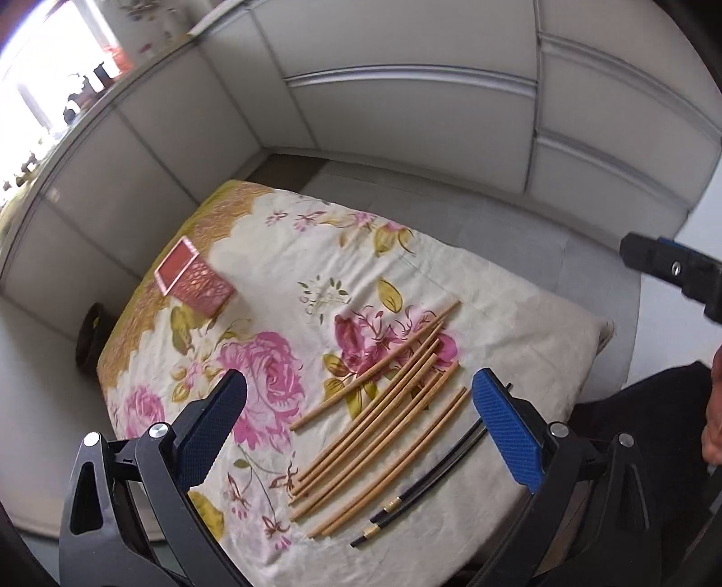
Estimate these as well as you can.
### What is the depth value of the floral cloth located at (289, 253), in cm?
Around 41.8 cm

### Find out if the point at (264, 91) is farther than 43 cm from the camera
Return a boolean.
True

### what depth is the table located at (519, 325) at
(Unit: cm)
Around 26.5 cm

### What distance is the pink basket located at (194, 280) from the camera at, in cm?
Around 34.8 cm

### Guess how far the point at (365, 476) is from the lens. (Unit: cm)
Around 24.2 cm

